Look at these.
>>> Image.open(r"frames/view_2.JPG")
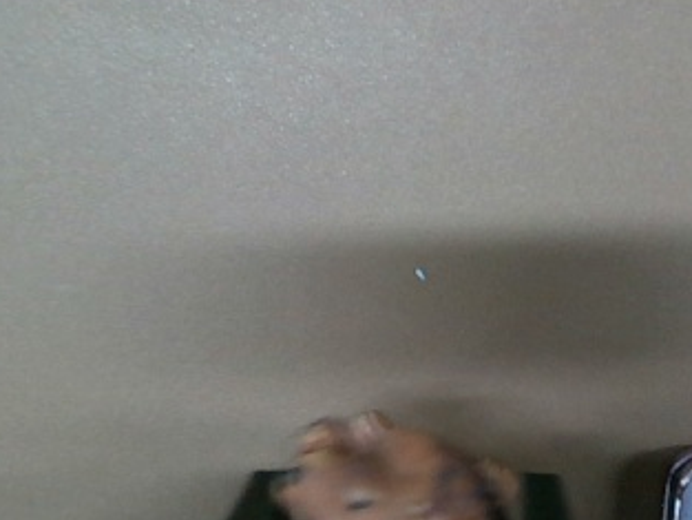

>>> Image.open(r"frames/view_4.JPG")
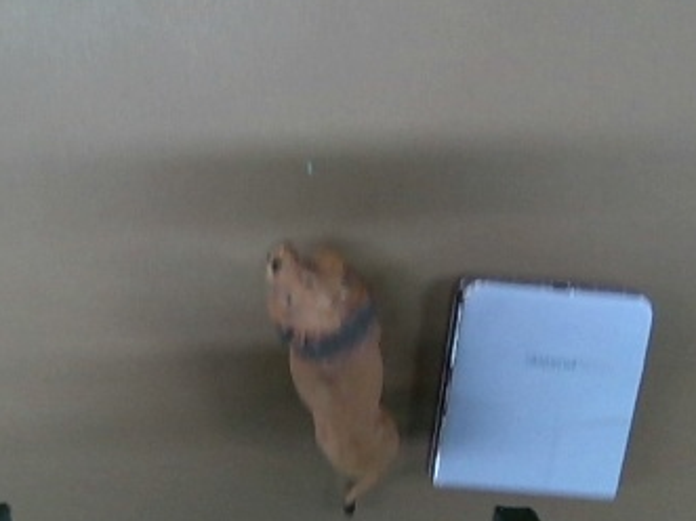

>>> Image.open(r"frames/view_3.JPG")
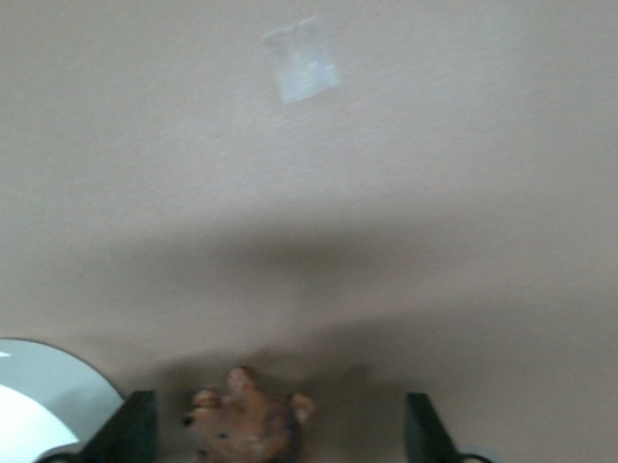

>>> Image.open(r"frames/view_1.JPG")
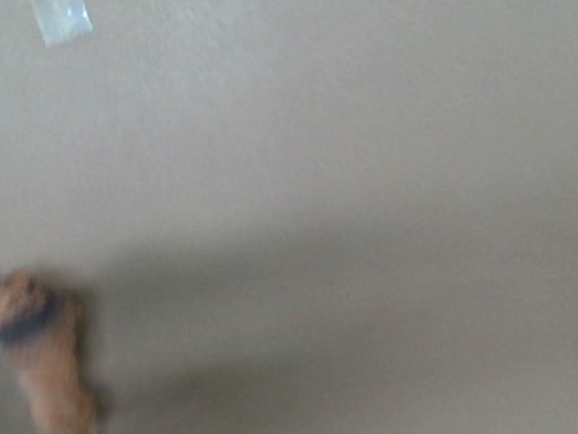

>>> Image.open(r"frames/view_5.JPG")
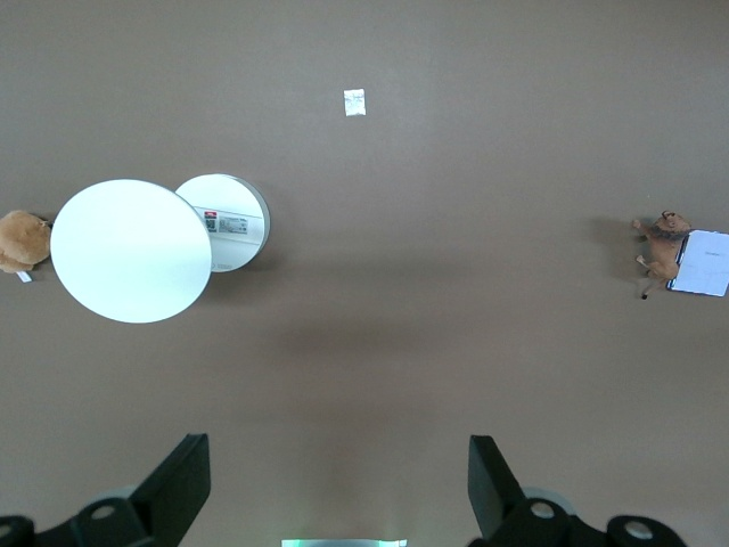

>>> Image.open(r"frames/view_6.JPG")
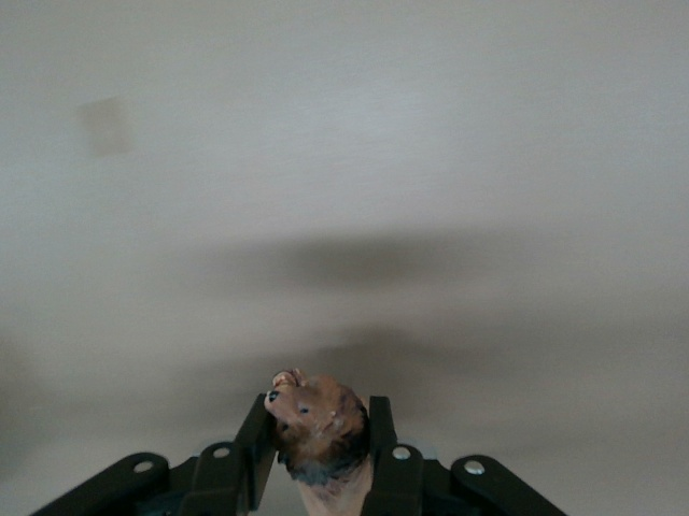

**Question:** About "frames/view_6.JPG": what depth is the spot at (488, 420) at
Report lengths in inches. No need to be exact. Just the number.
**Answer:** 10

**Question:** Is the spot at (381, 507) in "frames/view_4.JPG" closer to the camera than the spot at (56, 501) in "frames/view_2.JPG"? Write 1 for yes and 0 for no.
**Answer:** 0

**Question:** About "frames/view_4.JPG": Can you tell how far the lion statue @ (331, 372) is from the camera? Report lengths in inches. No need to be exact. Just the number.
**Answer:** 11

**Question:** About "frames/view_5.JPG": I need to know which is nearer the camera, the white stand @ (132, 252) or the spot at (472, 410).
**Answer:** white stand @ (132, 252)

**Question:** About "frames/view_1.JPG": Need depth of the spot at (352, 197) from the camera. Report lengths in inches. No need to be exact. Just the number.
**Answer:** 15

